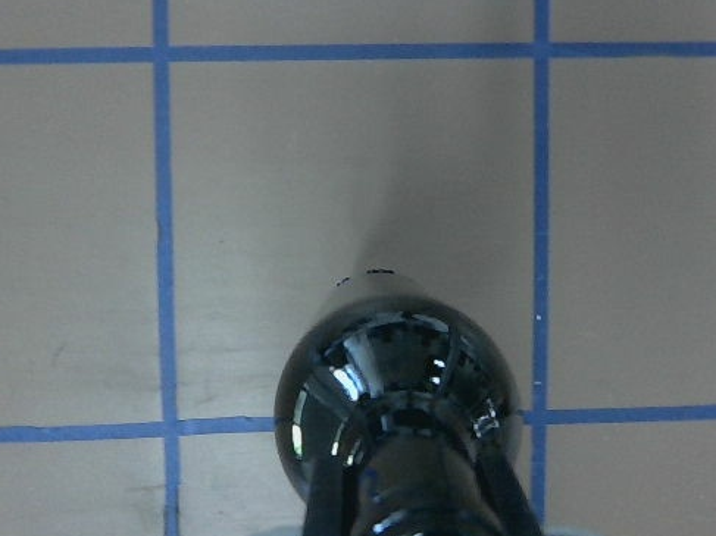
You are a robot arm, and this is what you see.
Question: How far from the camera would you say the point at (663, 212) is (metres)? Digits only.
Answer: 0.442

Question: The point at (387, 138) closer than 0.3m to the lens?
Answer: No.

Question: Can you estimate how far the point at (432, 488) is from the point at (575, 425) (metres)? Digits only.
Answer: 0.362

Question: How far away from the viewer does the point at (712, 345) sit (metres)? Digits only.
Answer: 0.451

Question: Give me the range from the camera to the point at (575, 425). (Unit: metres) Digits only.
Answer: 0.453

Question: depth from camera for the point at (432, 488)
(Unit: metres) Digits only.
Answer: 0.122

Question: Please tell me the depth of the point at (378, 85) as seen from the camera. (Unit: metres) Digits only.
Answer: 0.430

